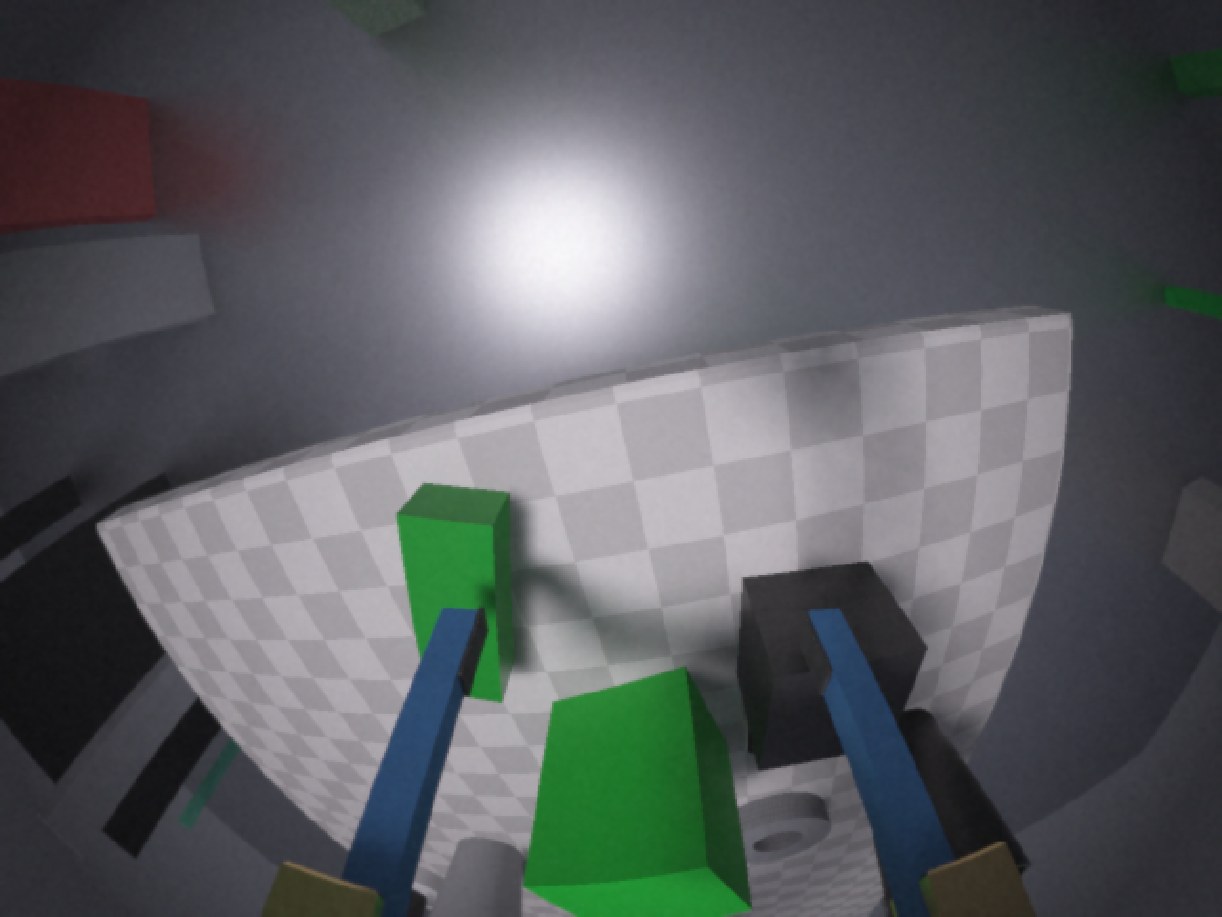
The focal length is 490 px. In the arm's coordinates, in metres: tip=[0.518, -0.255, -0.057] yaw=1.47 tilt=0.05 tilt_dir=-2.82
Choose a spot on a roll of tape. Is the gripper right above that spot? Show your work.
Roll of tape: at (779, 818)
Where the gripper would land: (642, 553)
Offset right in the image ≈ 0.088 m
Offset up in the image ≈ -0.175 m
Image right, in the arm's axes = (cos(yaw), sin(yaw)) = (cos(1.47), sin(1.47)) = (0.101, 0.995)
Image up, in the arm's axes = (-sin(yaw), cos(yaw)) = (-0.995, 0.101)
Move = offset right × image right + offset up × image up = 0.088 × (0.101, 0.995) + (-0.175) × (-0.995, 0.101) = (0.183, 0.070) m
New position = tip + move = (0.518, -0.255) + (0.183, 0.070) = (0.701, -0.185) m
Distance to move = √(0.183² + 0.070²) = 0.196 m
Lined up (within 0.02 m)? 0.196 ≥ 0.02, so no
